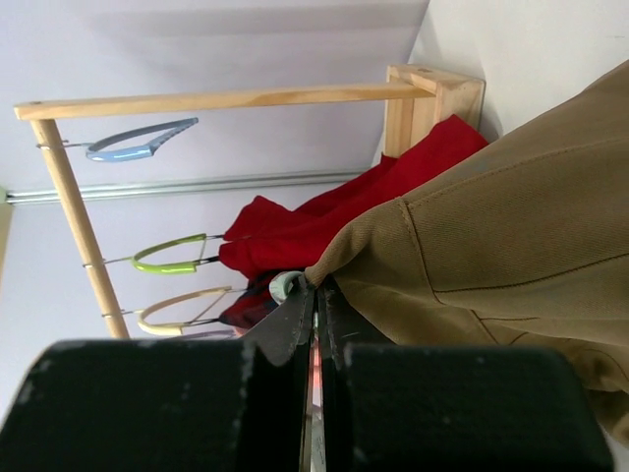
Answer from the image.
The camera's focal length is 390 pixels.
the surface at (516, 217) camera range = 15 cm
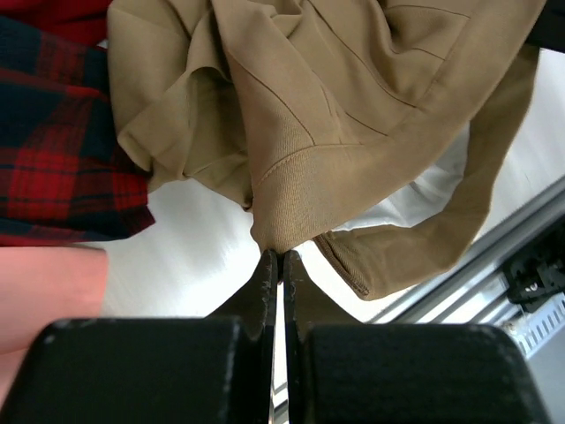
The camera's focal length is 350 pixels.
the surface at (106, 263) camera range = 28 cm
